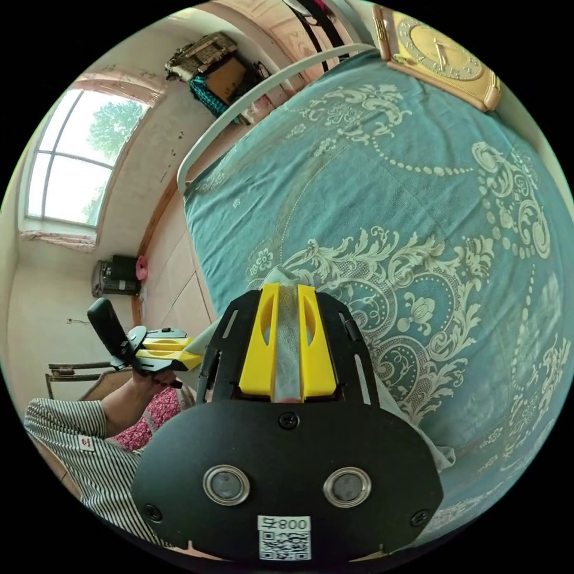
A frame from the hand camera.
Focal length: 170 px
Answer this for the image: the point at (152, 225) closer to the camera than the point at (165, 267)? (yes/no)
Answer: no
Which has the lower depth value, the point at (437, 262) or the point at (308, 197)?
Answer: the point at (437, 262)
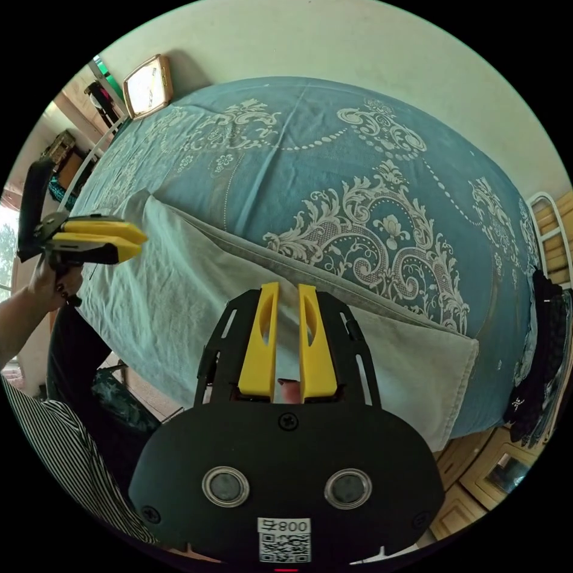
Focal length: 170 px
Answer this for the image: the point at (208, 239) closer to the camera than the point at (170, 164)? (yes/no)
Answer: yes
